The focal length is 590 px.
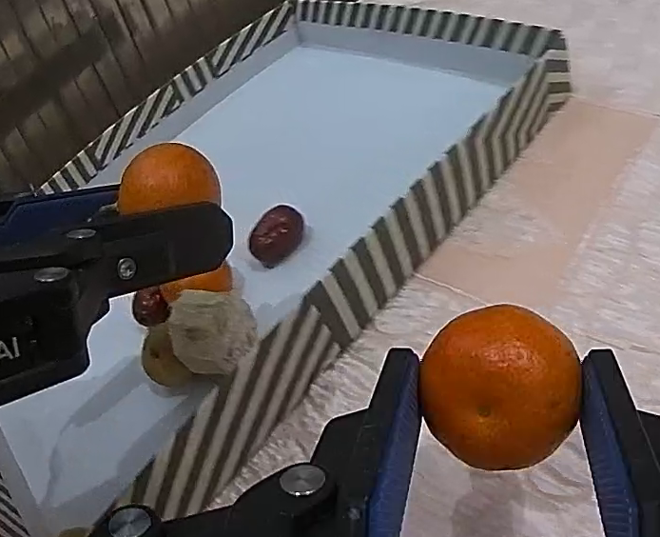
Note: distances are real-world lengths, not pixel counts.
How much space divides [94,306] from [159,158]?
0.059 m

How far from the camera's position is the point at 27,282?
96mm

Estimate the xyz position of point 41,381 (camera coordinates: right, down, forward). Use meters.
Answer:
(-0.051, 0.020, 0.092)

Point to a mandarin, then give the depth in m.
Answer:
(500, 387), 0.104 m

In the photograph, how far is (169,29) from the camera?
0.507 meters

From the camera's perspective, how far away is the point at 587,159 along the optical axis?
24.3 centimetres

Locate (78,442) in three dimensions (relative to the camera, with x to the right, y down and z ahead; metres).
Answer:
(-0.114, 0.076, 0.235)

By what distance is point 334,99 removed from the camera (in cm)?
34.5

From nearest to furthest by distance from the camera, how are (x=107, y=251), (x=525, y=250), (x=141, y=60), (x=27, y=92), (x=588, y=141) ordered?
1. (x=107, y=251)
2. (x=525, y=250)
3. (x=588, y=141)
4. (x=27, y=92)
5. (x=141, y=60)

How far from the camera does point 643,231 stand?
0.671ft

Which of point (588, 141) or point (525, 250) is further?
point (588, 141)

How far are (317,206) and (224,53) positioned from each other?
6.52 inches

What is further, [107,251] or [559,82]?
[559,82]

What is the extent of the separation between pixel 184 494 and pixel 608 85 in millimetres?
277

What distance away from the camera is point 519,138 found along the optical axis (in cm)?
25.3

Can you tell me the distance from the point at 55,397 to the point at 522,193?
0.783 ft

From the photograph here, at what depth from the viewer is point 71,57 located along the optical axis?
452 millimetres

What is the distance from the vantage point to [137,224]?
141 millimetres
